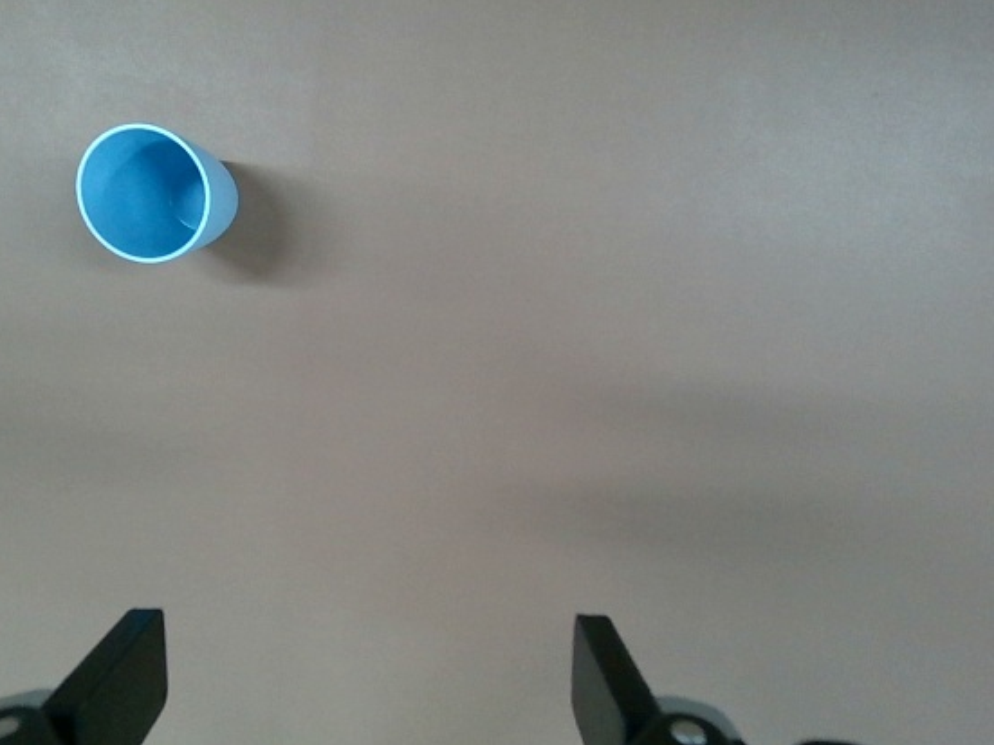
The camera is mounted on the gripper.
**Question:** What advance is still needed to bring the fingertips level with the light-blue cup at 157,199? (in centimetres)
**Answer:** 34.3 centimetres.

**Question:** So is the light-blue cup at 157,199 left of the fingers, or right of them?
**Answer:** Left.

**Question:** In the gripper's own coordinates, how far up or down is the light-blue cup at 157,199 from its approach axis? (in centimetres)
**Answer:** 14.4 centimetres up.

